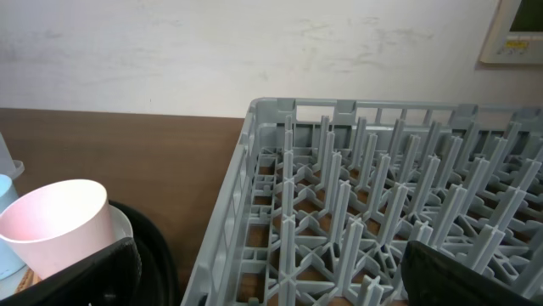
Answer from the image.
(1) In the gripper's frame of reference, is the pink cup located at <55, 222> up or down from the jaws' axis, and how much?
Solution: down by 96 millimeters
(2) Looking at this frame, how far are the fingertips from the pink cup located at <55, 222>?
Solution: about 262 millimeters
